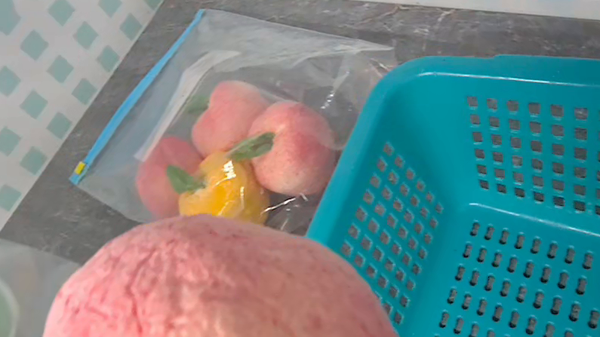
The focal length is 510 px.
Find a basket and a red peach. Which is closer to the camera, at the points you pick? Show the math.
Basket: at (546, 194), depth ≈ 33.4 cm
Red peach: at (293, 170), depth ≈ 45.0 cm
Depths: 33.4 < 45.0
Closer: basket
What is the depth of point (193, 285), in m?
0.082
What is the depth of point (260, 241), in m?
0.095
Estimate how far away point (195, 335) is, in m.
0.077
